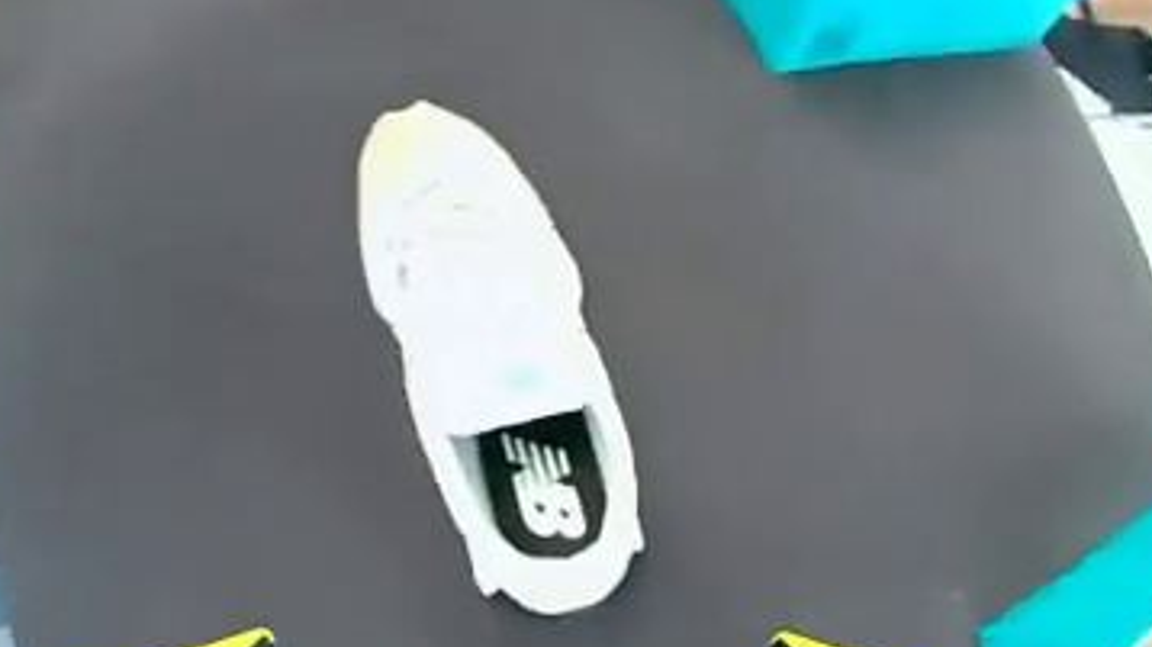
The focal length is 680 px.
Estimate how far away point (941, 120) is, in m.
0.420
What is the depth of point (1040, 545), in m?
0.371
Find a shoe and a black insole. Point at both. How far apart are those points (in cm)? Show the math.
Shoe: pixel (468, 265), depth ≈ 29.8 cm
Black insole: pixel (548, 494), depth ≈ 34.2 cm
Gap in the image plane ≈ 11.4 cm
Depth gap = 34.2 - 29.8 = 4.4 cm
Straight-line distance = sqrt(gap in the image plane^2 + depth gap^2) = sqrt(11.4^2 + 4.4^2) = 12.2 cm
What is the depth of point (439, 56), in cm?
42.5
